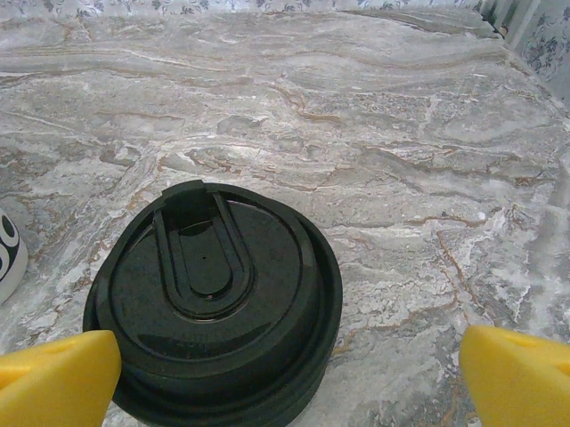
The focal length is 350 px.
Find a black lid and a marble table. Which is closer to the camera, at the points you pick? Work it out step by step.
Black lid: pixel (215, 303), depth ≈ 10.4 cm
Marble table: pixel (401, 133), depth ≈ 24.1 cm
Comparison: 10.4 < 24.1
Closer: black lid
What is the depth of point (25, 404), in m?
0.063
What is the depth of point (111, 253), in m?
0.117
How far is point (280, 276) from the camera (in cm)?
11.0
